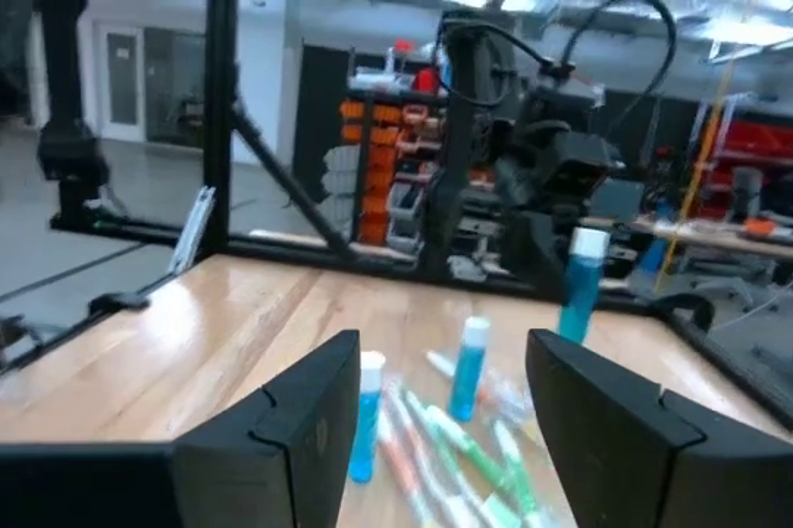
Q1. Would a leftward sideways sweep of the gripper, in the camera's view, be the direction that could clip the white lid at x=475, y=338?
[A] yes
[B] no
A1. B

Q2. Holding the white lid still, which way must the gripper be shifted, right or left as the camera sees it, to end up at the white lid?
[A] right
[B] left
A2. A

